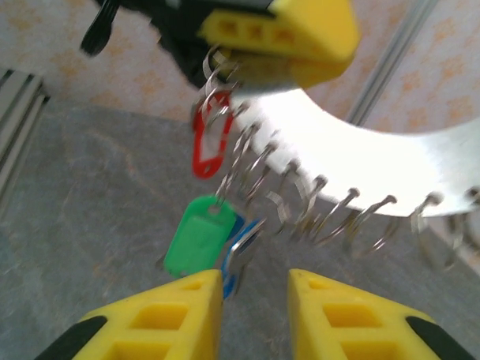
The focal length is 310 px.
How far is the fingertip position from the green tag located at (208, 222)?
4 centimeters
